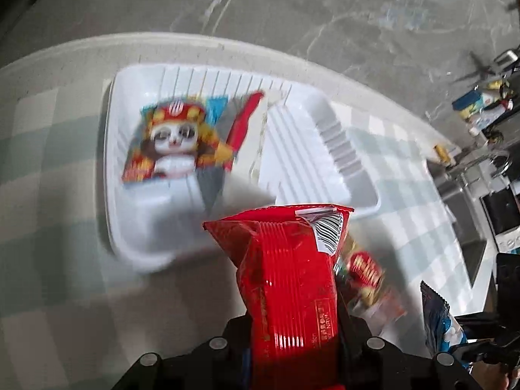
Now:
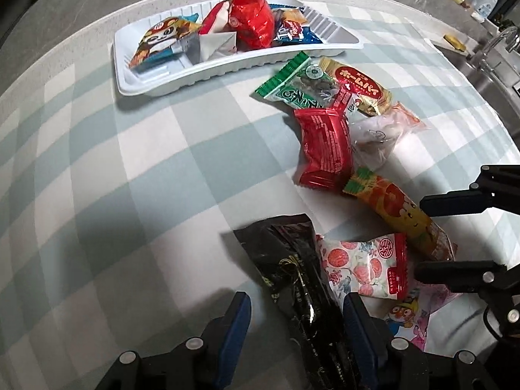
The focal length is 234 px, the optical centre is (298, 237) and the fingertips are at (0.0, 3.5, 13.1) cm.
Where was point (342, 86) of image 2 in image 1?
[352, 279]
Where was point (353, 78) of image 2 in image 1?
[363, 268]
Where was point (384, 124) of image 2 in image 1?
[373, 314]
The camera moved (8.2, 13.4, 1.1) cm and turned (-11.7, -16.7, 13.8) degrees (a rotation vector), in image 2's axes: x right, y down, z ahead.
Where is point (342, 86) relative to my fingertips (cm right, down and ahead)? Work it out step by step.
Same point in image 1: (352, 279)
Lens distortion: too large to triangulate
Estimated depth ≈ 20.6 cm
Right of the camera ≈ 4.6 cm
Down from the camera ≈ -15.8 cm
From the fingertips = (right, down, depth) - fingertips = (4.6, -15.8, 20.6) - (0.0, 3.5, 13.1) = (4.6, -19.3, 7.5) cm
Would the fingertips close on that exact spot? no
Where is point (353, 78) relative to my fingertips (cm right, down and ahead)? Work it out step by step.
Same point in image 1: (363, 268)
Lens distortion: too large to triangulate
Estimated depth ≈ 21.2 cm
Right of the camera ≈ 6.1 cm
Down from the camera ≈ -17.6 cm
From the fingertips = (right, down, depth) - fingertips = (6.1, -17.6, 21.2) - (0.0, 3.5, 13.1) = (6.1, -21.1, 8.1) cm
Would the fingertips close on that exact spot? no
